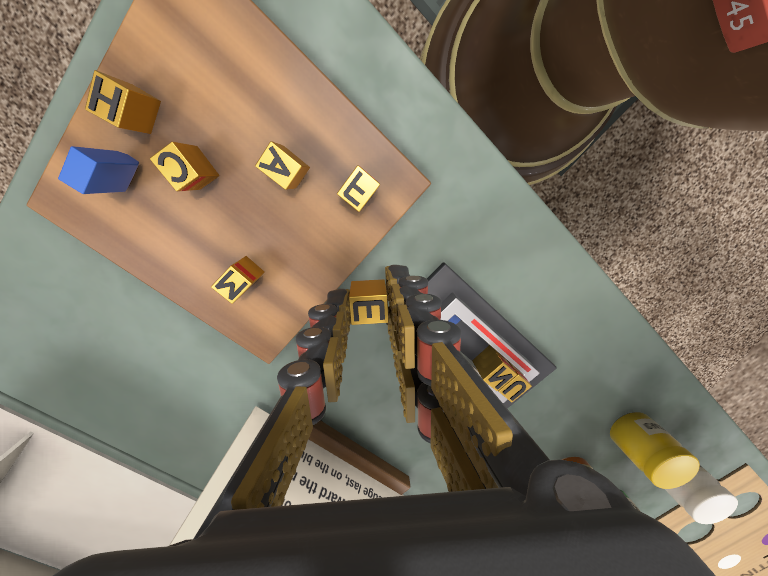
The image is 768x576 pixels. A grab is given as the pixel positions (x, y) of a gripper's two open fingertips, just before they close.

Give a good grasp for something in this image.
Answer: [[71, 129], [161, 208]]

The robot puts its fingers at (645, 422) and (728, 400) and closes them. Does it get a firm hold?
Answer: No

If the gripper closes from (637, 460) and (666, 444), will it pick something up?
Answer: No

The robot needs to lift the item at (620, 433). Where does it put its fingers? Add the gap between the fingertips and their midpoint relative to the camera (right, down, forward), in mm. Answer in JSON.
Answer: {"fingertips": [[618, 462], [674, 423]], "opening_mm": 64, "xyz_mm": [256, 152, 296]}

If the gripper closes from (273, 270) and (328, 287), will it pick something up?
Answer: No

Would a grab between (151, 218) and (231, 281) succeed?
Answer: No

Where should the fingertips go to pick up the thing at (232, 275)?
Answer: [[221, 256], [264, 294]]

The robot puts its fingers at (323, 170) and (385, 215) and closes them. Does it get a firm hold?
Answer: Yes

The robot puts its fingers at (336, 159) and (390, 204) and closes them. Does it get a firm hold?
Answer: Yes

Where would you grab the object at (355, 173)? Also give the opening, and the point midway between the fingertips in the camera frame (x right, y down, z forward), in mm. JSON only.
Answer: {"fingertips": [[336, 167], [381, 207]], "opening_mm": 40, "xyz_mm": [-17, -69, 208]}

